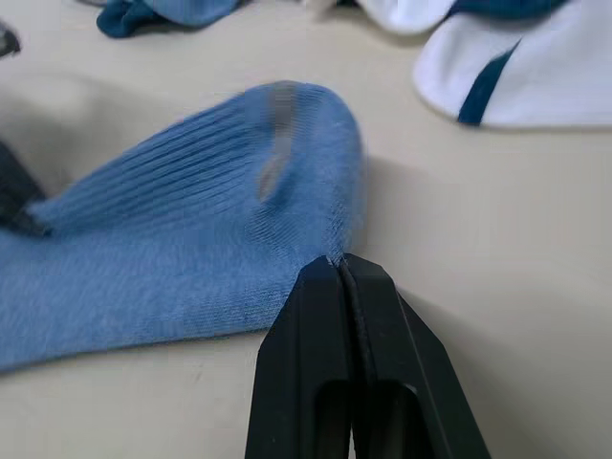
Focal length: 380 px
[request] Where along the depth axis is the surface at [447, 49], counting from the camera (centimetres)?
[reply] Around 16.0 centimetres
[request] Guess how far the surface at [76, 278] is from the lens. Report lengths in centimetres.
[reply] Around 13.7 centimetres
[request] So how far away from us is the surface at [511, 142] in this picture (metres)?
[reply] Around 0.131 metres
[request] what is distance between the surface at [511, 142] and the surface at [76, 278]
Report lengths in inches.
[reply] Around 6.5 inches
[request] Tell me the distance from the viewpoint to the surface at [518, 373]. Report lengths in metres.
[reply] Around 0.093 metres
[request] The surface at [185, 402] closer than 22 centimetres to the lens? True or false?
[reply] True
